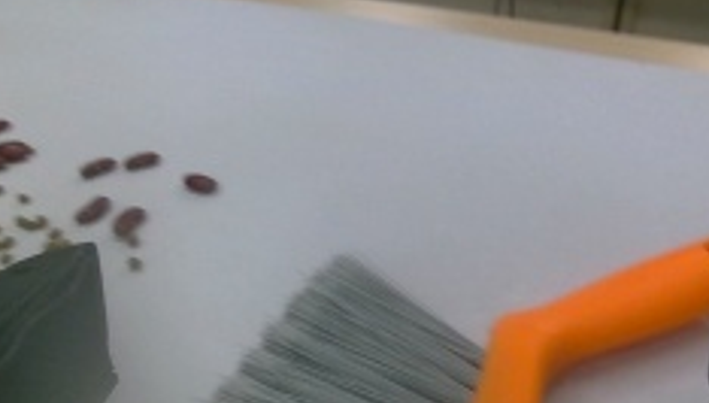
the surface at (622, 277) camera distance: 0.20 m.
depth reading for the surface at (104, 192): 0.27 m.
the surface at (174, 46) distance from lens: 0.41 m.
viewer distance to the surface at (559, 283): 0.22 m.
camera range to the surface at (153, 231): 0.25 m.
